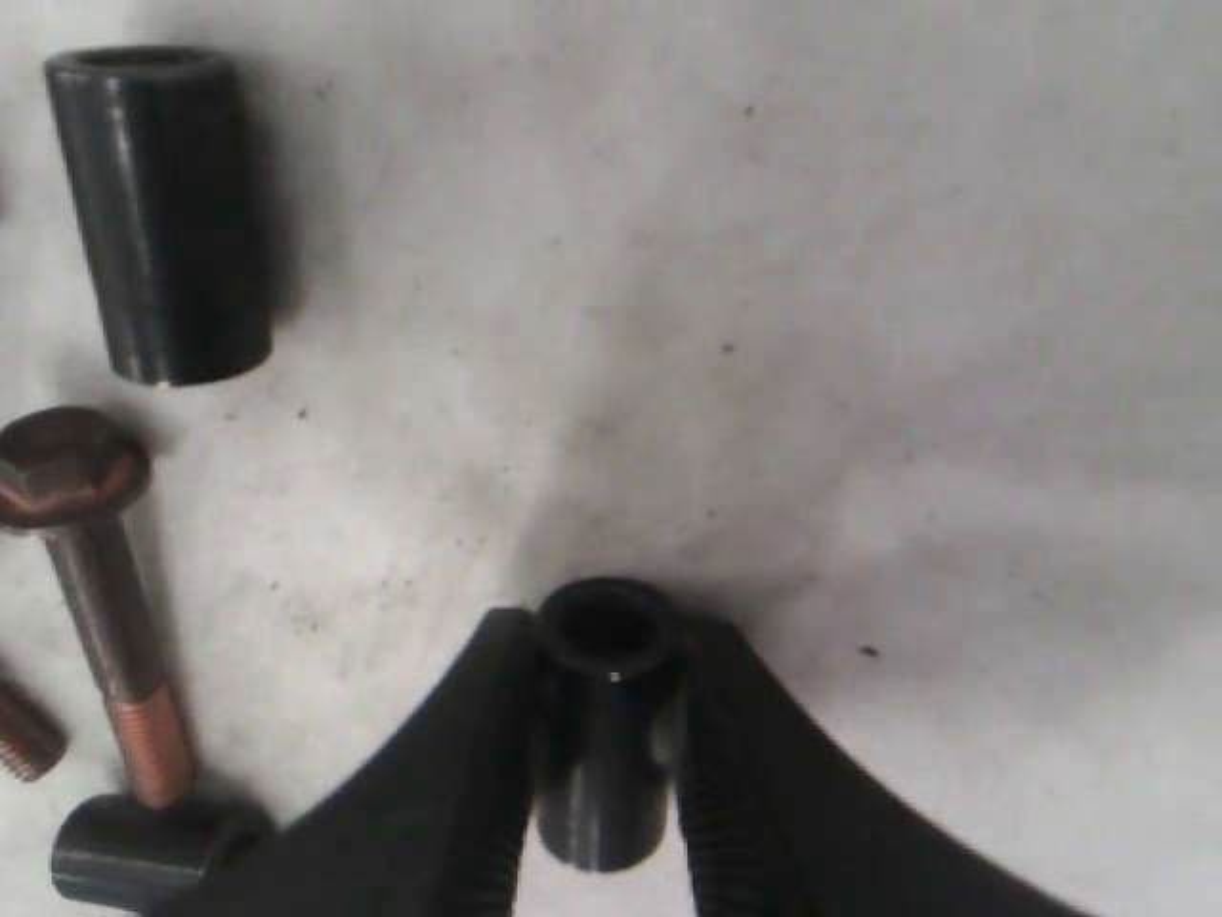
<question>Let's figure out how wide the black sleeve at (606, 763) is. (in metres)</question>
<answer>0.016 metres.</answer>
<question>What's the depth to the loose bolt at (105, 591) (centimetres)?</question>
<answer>13.5 centimetres.</answer>
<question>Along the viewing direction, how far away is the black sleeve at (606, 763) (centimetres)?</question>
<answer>10.9 centimetres.</answer>
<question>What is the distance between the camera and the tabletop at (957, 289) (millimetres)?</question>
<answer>94 millimetres.</answer>
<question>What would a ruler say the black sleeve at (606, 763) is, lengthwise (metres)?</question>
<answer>0.037 metres.</answer>
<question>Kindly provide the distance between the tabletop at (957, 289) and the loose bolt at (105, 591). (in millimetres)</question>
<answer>121 millimetres.</answer>
